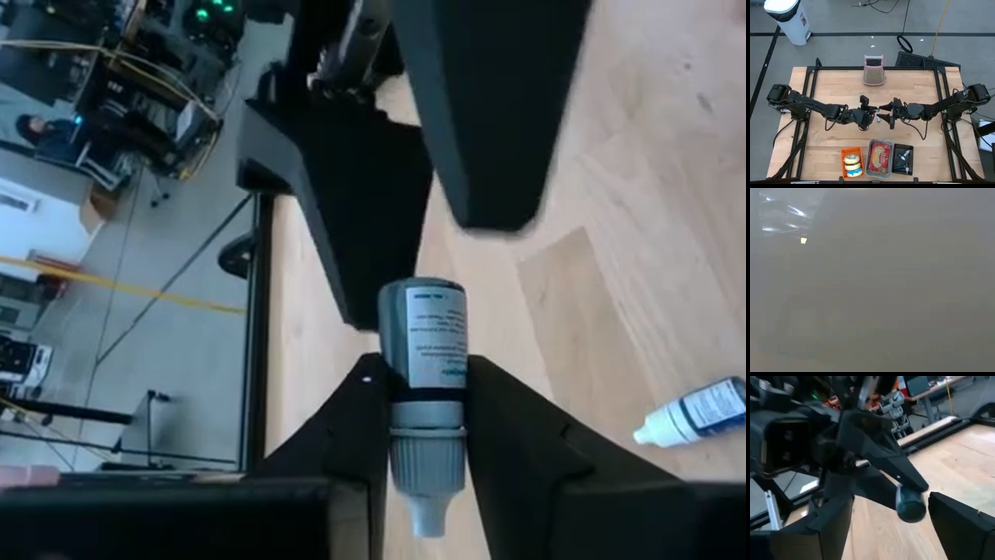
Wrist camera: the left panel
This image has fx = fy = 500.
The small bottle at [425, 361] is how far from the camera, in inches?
3.7 inches

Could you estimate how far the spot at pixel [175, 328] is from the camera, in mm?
3281 millimeters

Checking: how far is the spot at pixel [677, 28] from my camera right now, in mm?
282 millimeters

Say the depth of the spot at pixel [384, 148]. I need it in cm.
14.4 centimeters

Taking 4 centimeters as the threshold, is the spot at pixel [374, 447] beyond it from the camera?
yes

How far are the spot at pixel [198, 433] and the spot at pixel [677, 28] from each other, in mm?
2651 millimeters

